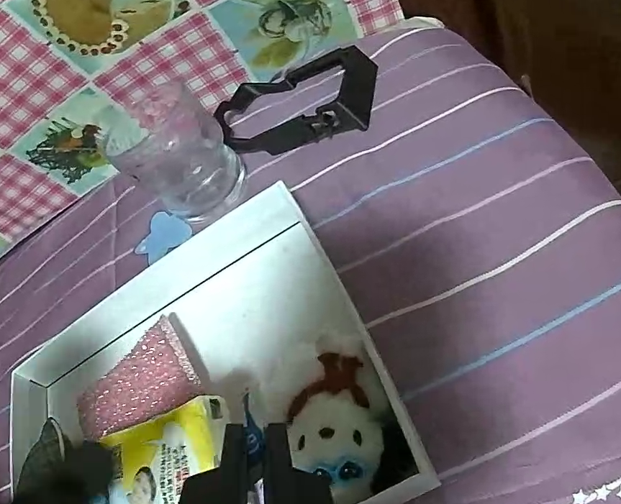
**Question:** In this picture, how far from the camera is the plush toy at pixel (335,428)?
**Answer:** 17.3 centimetres

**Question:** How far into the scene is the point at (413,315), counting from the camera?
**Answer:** 23.0 centimetres

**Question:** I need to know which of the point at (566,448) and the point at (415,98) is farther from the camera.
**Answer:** the point at (415,98)

